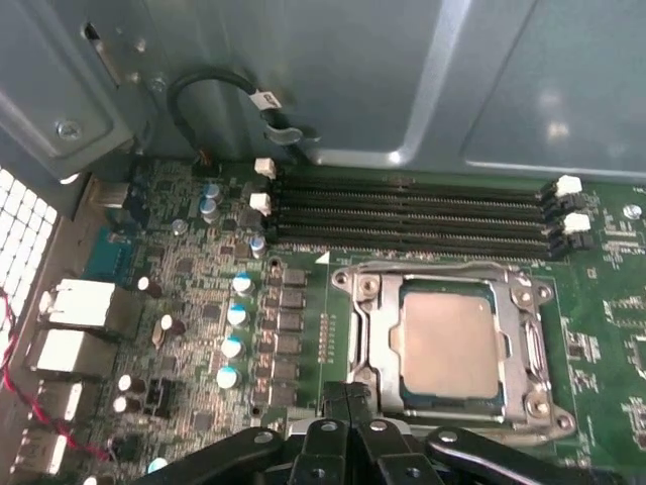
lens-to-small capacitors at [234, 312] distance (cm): 17.3
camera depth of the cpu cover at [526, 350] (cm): 16.9
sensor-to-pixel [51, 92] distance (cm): 12.8
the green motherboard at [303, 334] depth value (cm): 17.8
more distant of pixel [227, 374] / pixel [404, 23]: pixel [227, 374]
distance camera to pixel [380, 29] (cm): 14.5
